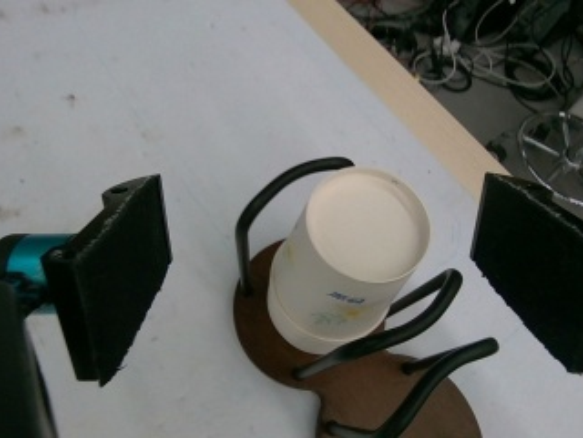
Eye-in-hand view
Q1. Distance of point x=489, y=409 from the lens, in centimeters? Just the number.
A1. 27.4

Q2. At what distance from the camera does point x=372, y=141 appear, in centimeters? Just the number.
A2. 36.3

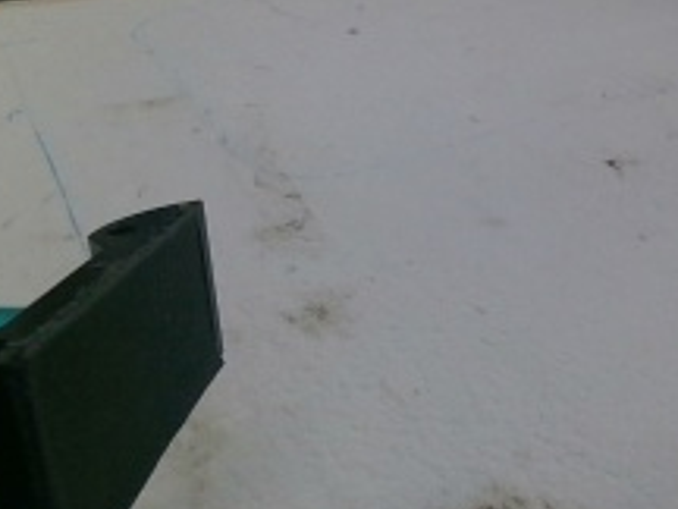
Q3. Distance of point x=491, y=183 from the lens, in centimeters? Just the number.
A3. 22.8

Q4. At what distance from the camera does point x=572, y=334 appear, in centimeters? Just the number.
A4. 17.3

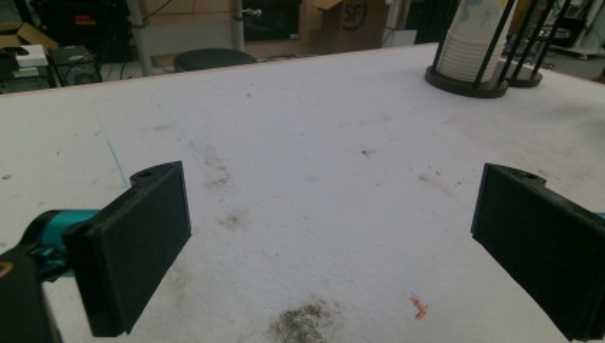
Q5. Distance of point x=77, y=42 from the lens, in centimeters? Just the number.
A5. 203.2

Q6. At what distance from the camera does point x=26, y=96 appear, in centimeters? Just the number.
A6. 29.8

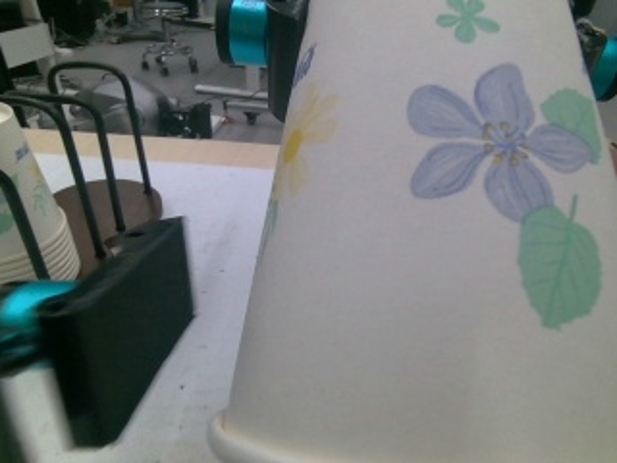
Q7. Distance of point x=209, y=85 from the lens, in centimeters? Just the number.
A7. 276.7

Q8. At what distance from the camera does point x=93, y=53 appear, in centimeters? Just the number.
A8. 315.6

